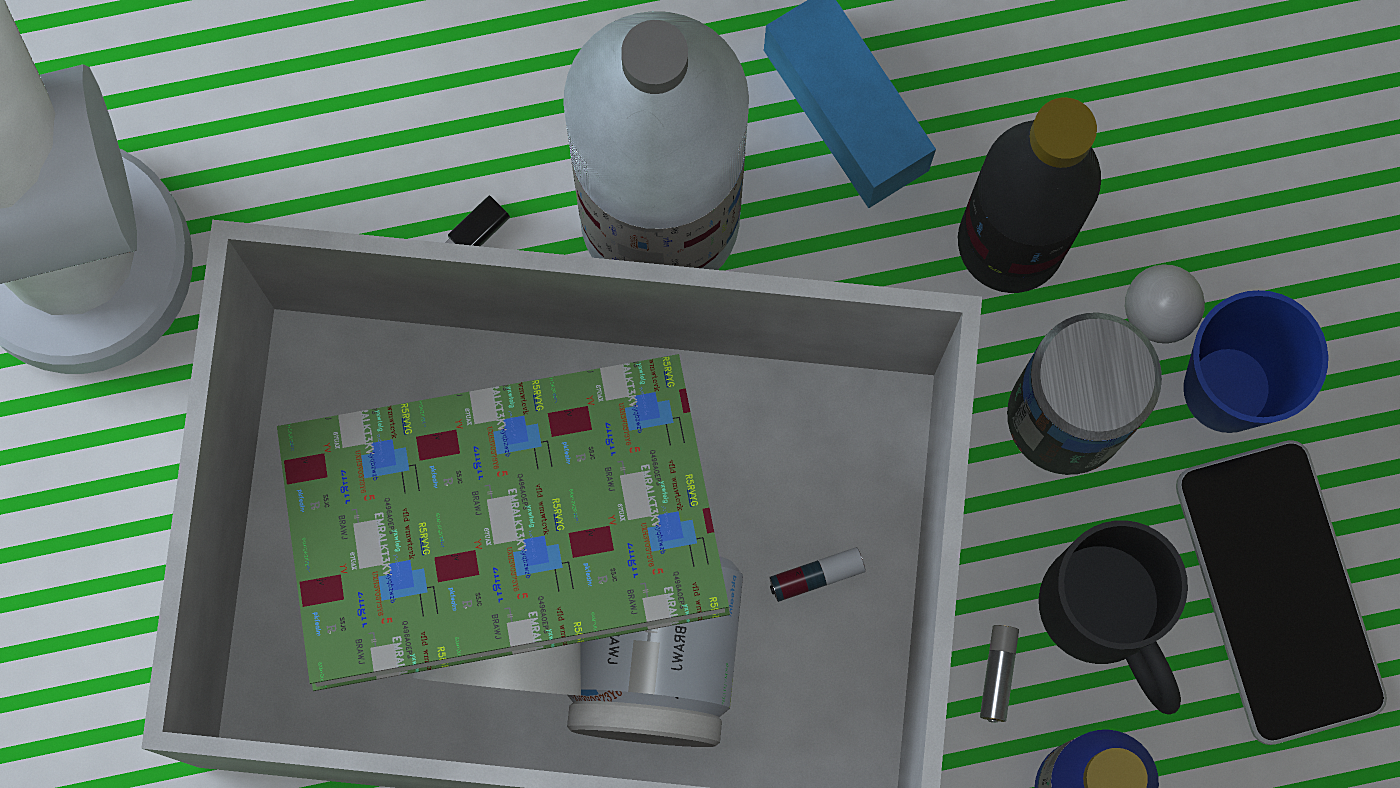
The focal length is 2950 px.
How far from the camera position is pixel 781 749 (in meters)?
1.574

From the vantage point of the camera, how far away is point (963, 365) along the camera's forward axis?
1.442 m

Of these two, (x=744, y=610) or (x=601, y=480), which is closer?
(x=601, y=480)

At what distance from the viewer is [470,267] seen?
1459 mm

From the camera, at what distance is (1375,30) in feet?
5.414

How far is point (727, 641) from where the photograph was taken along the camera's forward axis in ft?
4.990

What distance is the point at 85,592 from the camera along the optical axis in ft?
5.217

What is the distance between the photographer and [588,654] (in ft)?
4.953

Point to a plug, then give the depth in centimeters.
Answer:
[479, 224], 161.7 centimeters

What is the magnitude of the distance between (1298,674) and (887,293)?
1.079 feet

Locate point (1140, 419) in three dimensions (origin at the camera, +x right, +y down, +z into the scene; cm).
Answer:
(22.2, 1.3, 148.8)

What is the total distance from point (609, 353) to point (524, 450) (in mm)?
158

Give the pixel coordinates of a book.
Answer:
[499,522]

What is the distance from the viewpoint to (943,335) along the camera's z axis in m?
1.505

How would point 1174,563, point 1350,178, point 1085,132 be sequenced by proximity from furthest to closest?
1. point 1350,178
2. point 1174,563
3. point 1085,132

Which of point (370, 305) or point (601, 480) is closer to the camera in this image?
point (601, 480)

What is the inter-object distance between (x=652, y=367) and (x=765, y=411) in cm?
13.7

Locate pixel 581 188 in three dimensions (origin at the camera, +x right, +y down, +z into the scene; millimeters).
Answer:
(-59, -103, 1478)

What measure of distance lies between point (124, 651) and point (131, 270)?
20.4cm
